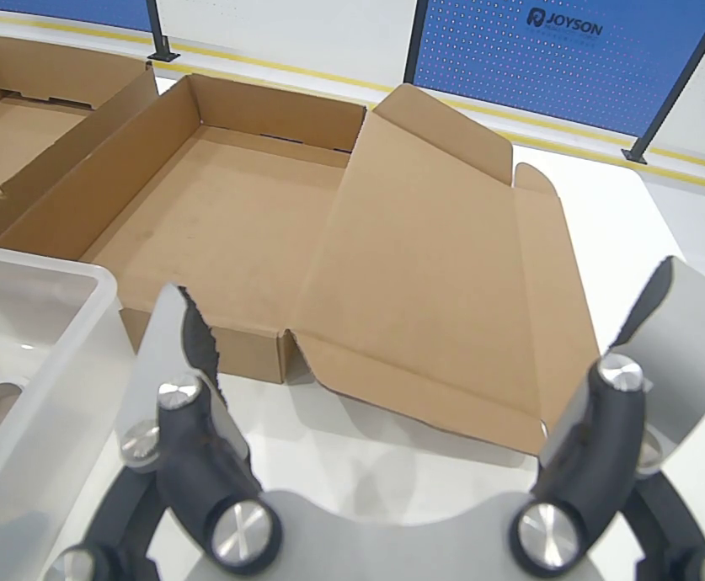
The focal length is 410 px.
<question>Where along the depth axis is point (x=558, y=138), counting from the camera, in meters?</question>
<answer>The camera is 2.213 m from point (x=558, y=138).</answer>
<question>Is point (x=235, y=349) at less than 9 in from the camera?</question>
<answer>No</answer>
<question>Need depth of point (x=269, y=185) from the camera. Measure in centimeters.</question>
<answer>Approximately 45.0 cm.</answer>
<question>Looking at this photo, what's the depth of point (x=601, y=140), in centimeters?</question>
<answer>225.4 cm or so.</answer>
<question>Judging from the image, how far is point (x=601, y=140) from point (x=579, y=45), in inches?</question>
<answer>Somewhere around 24.6 in.</answer>
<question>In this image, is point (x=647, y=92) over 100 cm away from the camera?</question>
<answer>Yes</answer>
